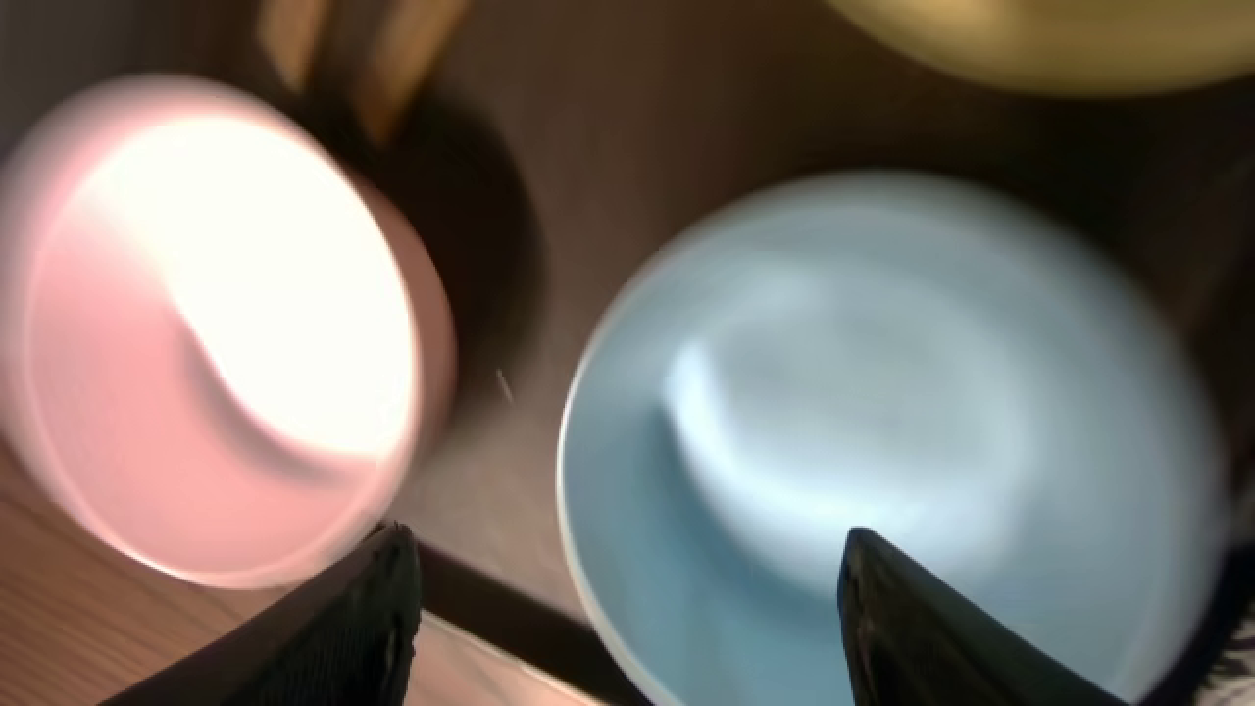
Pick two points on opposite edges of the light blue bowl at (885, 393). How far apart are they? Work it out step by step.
True size ≈ 16.9 cm
Opposite edges: (559, 439), (1218, 439)
Size in pixels = 1218 − 559 = 659 px
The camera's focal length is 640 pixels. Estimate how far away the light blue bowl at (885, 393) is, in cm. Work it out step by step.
Depth = focal length × true size ÷ size in pixels = 640 × 16.9 ÷ 659 = 16.4 cm
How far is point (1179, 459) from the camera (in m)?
0.163
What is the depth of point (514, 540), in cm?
20.2
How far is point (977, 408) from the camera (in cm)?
17.3
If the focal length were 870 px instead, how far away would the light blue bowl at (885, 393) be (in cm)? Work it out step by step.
Depth = focal length × true size ÷ size in pixels = 870 × 16.9 ÷ 659 = 22.3 cm
